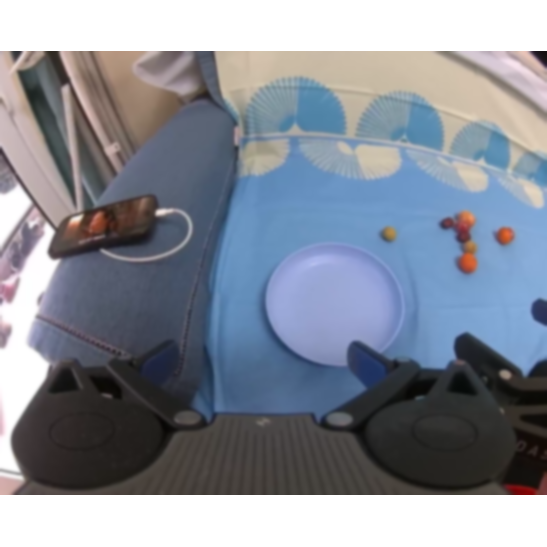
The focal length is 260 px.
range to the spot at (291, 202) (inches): 20.5
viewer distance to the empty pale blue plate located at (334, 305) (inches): 14.4
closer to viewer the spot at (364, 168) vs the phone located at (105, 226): phone located at (105, 226)
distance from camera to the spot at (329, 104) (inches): 21.4
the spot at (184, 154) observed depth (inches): 16.3
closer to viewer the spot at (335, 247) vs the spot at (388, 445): spot at (388, 445)
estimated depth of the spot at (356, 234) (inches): 17.9
